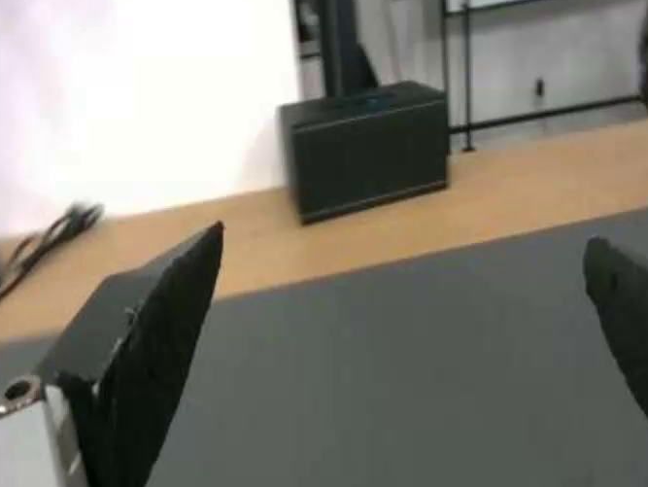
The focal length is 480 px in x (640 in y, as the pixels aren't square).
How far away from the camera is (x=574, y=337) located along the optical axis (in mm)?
334

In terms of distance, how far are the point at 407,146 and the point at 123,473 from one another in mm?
526

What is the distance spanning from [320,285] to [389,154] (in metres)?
0.188

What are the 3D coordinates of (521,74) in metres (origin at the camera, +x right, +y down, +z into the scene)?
(1.257, -0.809, 2.913)

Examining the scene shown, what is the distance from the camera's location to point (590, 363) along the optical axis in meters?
0.311

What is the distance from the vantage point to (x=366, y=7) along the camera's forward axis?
2748mm

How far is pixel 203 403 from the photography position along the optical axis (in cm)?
34.3

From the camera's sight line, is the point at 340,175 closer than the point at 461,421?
No

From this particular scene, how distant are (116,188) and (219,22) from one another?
0.773 feet

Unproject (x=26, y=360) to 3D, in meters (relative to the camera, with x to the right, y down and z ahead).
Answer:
(-0.259, 0.077, 0.433)

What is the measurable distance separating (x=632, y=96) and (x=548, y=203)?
3.047m

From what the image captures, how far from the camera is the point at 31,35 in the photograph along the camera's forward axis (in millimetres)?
656

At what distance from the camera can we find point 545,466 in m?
0.255

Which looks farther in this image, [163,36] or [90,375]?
[163,36]

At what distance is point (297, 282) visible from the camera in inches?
18.28

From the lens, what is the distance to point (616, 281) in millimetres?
113

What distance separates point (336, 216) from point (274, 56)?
0.719 ft

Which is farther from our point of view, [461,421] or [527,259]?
[527,259]

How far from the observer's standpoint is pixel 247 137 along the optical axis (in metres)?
0.711

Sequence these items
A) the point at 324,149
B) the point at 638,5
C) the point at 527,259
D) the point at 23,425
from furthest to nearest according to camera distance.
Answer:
the point at 638,5 > the point at 324,149 > the point at 527,259 > the point at 23,425

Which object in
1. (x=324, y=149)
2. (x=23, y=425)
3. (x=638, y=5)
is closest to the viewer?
(x=23, y=425)

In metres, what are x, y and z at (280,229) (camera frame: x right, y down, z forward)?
(-0.051, -0.013, 0.579)

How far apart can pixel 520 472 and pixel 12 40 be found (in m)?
0.720
